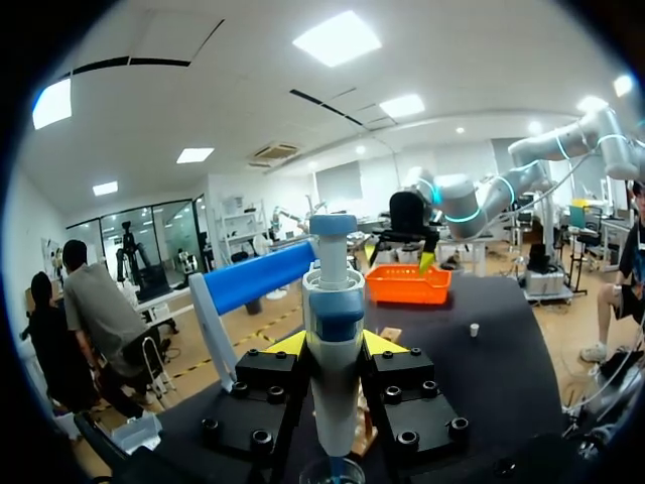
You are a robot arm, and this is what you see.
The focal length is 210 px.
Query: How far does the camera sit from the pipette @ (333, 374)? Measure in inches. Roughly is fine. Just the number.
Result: 3
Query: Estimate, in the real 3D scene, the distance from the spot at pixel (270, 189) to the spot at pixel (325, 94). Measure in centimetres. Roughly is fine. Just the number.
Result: 371
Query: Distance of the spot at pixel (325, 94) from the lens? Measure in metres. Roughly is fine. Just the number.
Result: 2.14
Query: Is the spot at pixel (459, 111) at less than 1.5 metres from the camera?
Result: No.
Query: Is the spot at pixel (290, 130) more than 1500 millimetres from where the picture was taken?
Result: Yes.
